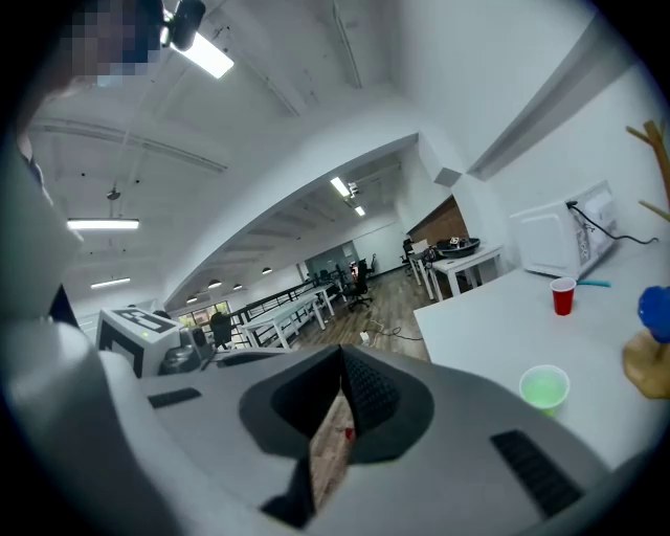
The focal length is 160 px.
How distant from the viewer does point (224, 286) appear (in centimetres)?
393.1

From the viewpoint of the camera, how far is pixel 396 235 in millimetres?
4649

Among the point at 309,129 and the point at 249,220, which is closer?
the point at 309,129

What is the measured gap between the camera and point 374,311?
10.039 feet

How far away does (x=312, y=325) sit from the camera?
3561 mm

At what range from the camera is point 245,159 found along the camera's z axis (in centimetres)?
195.2

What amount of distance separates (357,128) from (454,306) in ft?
6.561

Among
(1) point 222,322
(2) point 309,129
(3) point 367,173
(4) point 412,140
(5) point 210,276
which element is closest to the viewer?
(4) point 412,140

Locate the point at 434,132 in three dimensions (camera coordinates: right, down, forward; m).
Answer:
(0.957, -1.378, 1.206)

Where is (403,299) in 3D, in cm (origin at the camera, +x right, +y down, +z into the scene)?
(122.7, 68.2, 301.5)

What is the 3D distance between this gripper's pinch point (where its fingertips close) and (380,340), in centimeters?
207.5

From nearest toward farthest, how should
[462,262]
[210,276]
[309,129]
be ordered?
[462,262], [309,129], [210,276]

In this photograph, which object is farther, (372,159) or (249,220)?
(249,220)

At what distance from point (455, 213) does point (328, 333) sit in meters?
2.894

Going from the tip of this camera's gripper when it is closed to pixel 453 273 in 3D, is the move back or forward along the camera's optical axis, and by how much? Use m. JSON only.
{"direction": "forward", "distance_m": 1.016}

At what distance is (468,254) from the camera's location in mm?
1128

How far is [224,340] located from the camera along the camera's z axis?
1.881m

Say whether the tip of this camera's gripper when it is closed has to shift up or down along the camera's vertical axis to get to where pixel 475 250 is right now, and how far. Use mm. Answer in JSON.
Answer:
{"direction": "up", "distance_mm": 189}

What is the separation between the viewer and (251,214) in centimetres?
200.0

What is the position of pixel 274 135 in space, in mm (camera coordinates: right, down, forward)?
(-951, -1843, 1771)

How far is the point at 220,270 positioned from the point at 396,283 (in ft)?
17.206

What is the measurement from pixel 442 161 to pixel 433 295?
2.108 metres

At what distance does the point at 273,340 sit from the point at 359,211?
410.4 cm

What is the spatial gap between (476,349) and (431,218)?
3336mm

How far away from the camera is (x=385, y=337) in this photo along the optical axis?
1.929m

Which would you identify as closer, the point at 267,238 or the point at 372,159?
the point at 372,159

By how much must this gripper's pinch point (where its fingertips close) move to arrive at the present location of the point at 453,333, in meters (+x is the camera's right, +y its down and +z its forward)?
(0.344, 0.152, 0.294)
